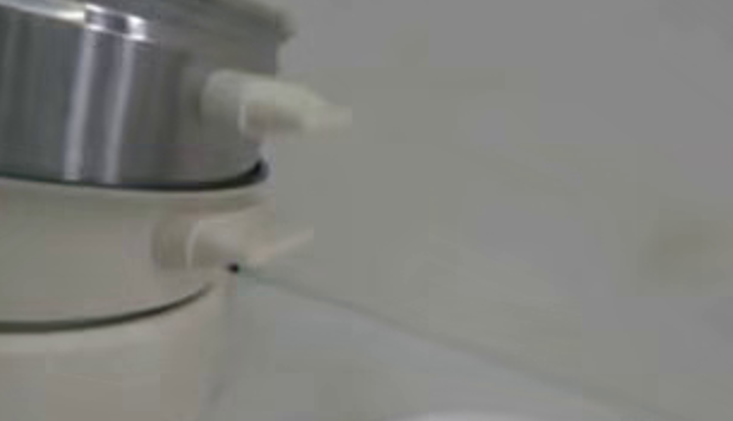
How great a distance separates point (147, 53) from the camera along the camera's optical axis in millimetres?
310

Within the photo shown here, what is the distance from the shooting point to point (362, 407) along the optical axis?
0.52 m

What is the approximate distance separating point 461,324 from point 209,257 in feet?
1.25

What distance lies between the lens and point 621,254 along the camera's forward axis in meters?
0.64

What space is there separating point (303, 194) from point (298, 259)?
5.7 centimetres

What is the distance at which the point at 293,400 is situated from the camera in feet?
1.66

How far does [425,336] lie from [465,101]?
0.20 metres

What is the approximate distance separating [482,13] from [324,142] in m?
0.17

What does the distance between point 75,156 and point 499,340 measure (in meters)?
0.45

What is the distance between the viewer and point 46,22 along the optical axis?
0.28 m

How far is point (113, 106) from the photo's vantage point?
0.30m

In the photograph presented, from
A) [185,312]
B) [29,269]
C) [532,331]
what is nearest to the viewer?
[29,269]

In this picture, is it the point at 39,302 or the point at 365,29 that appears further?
the point at 365,29

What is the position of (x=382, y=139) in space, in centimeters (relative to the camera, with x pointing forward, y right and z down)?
(67.6, 1.4, -5.8)

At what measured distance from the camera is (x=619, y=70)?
0.62 m

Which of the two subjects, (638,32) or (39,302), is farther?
(638,32)

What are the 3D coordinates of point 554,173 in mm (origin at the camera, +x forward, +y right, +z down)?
(644, 155, -30)

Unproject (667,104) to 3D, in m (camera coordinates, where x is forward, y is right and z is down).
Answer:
(0.615, 0.237, -0.084)

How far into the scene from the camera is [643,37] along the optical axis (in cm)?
61.4

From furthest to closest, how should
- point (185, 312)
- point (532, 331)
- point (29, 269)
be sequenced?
point (532, 331), point (185, 312), point (29, 269)

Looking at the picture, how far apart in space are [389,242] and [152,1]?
40.6cm

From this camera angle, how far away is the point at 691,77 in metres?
0.61
